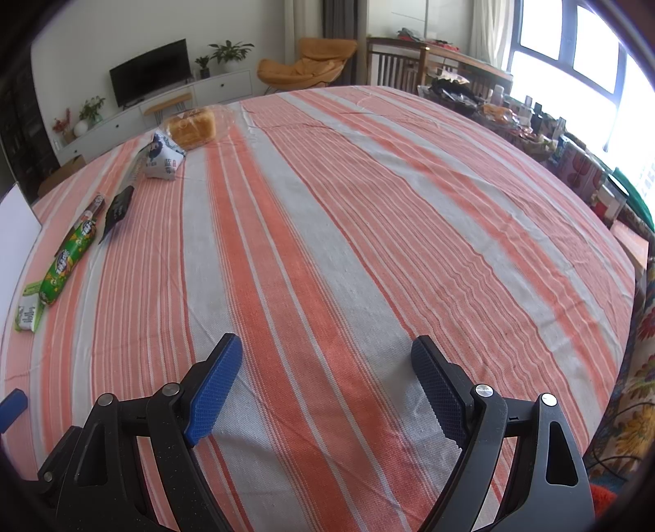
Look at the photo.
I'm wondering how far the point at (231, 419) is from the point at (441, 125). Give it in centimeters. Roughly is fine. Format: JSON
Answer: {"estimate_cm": 45}
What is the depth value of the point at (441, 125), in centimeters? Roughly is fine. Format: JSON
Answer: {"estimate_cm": 33}
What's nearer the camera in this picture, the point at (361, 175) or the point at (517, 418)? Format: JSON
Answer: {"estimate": "point at (517, 418)"}
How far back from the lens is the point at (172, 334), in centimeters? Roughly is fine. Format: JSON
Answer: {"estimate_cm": 12}
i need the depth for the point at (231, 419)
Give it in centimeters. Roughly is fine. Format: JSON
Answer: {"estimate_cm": 10}
